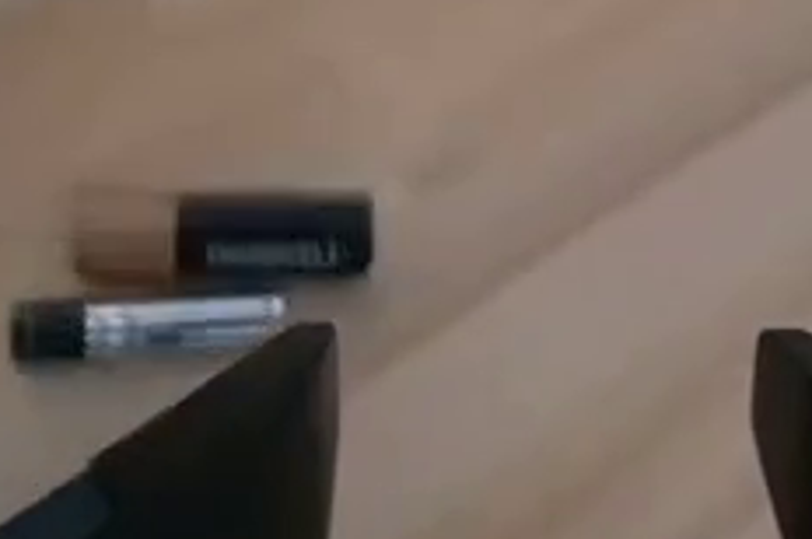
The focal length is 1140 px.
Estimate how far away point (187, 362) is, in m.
0.183
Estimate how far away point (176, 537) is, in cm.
6.4
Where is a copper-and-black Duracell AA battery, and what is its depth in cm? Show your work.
Pixel: (155, 236)
Endpoints: (75, 236), (372, 236)
Size in pixels = 372 - 75 = 297 px
True size ~ 4.8 cm
Depth = focal length * true size / size in pixels = 1140 * 4.8 / 297 = 18.4 cm
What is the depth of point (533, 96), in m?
0.207
